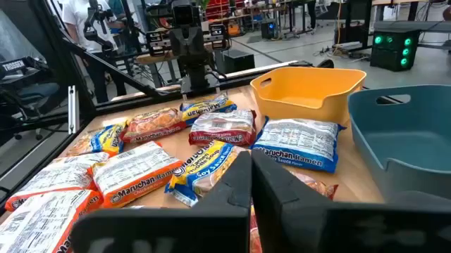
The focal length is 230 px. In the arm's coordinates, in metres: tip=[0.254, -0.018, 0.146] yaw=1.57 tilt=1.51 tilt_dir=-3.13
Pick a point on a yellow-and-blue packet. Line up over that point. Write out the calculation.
Yellow-and-blue packet: at (204, 165)
Where the gripper would land: below the image
Offset right in the image ≈ -0.062 m
Offset up in the image ≈ 0.195 m
Image right, in the arm's axes = (cos(yaw), sin(yaw)) = (cos(1.57), sin(1.57)) = (0.001, 1.000)
Image up, in the arm's axes = (-sin(yaw), cos(yaw)) = (-1.000, 0.001)
Move = offset right × image right + offset up × image up = -0.062 × (0.001, 1.000) + 0.195 × (-1.000, 0.001) = (-0.195, -0.062) m
New position = tip + move = (0.254, -0.018) + (-0.195, -0.062) = (0.059, -0.080) m
Distance to move = √((-0.195)² + (-0.062)²) = 0.205 m
Lined up already (within 0.02 m)? 0.205 ≥ 0.02, so no
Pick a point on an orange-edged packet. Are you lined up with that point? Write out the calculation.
Orange-edged packet: at (134, 172)
Where the gripper would land: below the image
Offset right in the image ≈ -0.170 m
Offset up in the image ≈ 0.195 m
Image right, in the arm's axes = (cos(yaw), sin(yaw)) = (cos(1.57), sin(1.57)) = (0.001, 1.000)
Image up, in the arm's axes = (-sin(yaw), cos(yaw)) = (-1.000, 0.001)
Move = offset right × image right + offset up × image up = -0.170 × (0.001, 1.000) + 0.195 × (-1.000, 0.001) = (-0.195, -0.170) m
New position = tip + move = (0.254, -0.018) + (-0.195, -0.170) = (0.059, -0.188) m
Distance to move = √((-0.195)² + (-0.170)²) = 0.259 m
Lined up (within 0.02 m)? 0.259 ≥ 0.02, so no
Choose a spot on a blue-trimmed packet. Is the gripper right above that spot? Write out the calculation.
Blue-trimmed packet: at (299, 143)
Where the gripper would land: below the image
Offset right in the image ≈ 0.084 m
Offset up in the image ≈ 0.215 m
Image right, in the arm's axes = (cos(yaw), sin(yaw)) = (cos(1.57), sin(1.57)) = (0.001, 1.000)
Image up, in the arm's axes = (-sin(yaw), cos(yaw)) = (-1.000, 0.001)
Move = offset right × image right + offset up × image up = 0.084 × (0.001, 1.000) + 0.215 × (-1.000, 0.001) = (-0.215, 0.084) m
New position = tip + move = (0.254, -0.018) + (-0.215, 0.084) = (0.039, 0.066) m
Distance to move = √((-0.215)² + 0.084²) = 0.231 m
Lined up (within 0.02 m)? 0.231 ≥ 0.02, so no
